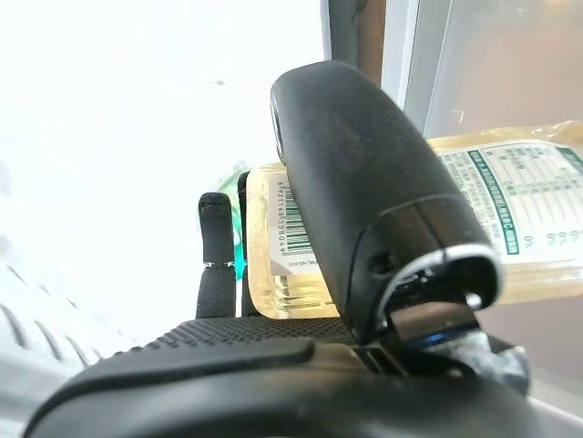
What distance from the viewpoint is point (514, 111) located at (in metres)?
0.223

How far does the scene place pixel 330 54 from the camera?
0.318m

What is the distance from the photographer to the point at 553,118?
0.685 feet

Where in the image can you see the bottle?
(510,214)
